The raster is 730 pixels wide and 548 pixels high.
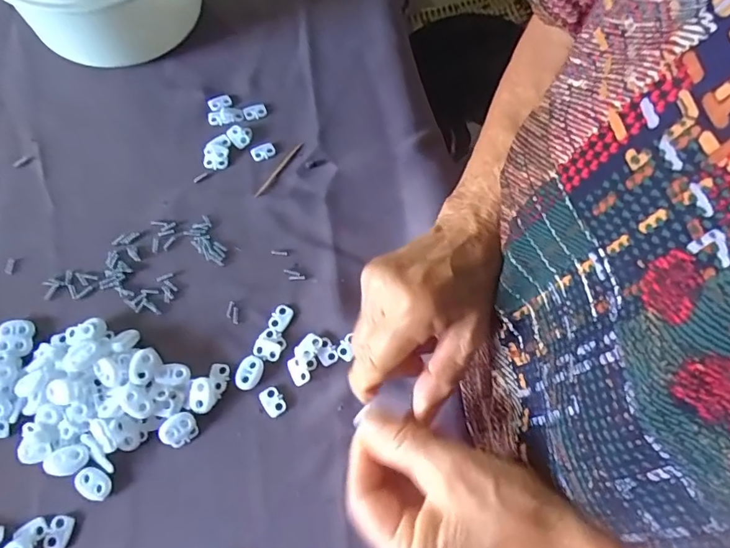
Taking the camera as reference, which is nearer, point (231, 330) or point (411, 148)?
point (231, 330)

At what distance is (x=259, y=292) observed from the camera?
35.4cm

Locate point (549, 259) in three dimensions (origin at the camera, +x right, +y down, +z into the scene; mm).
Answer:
(88, -7, 236)

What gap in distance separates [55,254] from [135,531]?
0.659 feet

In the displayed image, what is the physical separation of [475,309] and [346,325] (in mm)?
109

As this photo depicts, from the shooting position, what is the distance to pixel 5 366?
31.6 centimetres

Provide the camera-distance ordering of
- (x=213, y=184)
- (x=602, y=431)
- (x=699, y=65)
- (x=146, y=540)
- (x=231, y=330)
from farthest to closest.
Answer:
(x=213, y=184), (x=231, y=330), (x=146, y=540), (x=602, y=431), (x=699, y=65)

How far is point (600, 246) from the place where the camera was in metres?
0.206

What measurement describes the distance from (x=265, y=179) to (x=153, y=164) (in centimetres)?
9.1

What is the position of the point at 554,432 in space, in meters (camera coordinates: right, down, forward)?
(0.089, 0.075, 0.232)

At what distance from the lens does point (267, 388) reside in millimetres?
329

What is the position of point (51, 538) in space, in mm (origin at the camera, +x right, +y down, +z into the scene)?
(-184, 155, 289)

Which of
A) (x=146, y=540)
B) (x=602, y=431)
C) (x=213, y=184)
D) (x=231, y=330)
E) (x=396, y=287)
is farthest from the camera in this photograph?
(x=213, y=184)

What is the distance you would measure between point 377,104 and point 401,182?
8.3 cm

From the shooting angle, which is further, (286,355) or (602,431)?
(286,355)

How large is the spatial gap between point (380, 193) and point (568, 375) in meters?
0.215

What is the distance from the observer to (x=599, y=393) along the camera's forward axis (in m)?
0.204

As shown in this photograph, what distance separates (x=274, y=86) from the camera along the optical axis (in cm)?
42.2

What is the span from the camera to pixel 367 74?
43.7 centimetres

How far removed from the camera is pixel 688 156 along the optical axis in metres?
0.162

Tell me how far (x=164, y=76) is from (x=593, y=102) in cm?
35.7

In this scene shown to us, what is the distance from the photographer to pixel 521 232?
0.803ft

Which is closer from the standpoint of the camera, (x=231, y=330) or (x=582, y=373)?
(x=582, y=373)
